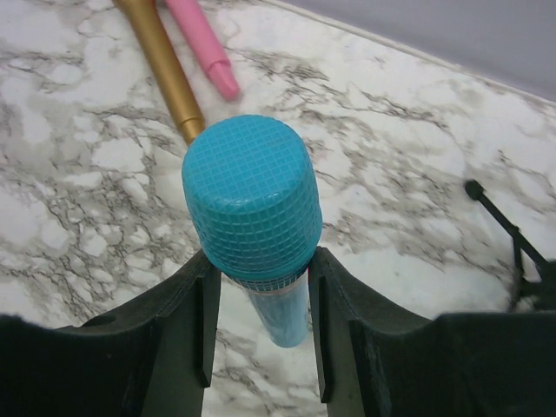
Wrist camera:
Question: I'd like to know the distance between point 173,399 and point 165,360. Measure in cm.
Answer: 1.3

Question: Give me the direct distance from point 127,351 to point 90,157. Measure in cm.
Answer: 36.1

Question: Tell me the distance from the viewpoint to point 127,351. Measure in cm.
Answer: 5.9

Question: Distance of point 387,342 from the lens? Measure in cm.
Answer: 4.7

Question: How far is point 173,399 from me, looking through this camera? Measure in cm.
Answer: 8.3

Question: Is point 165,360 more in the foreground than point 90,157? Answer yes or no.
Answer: Yes.

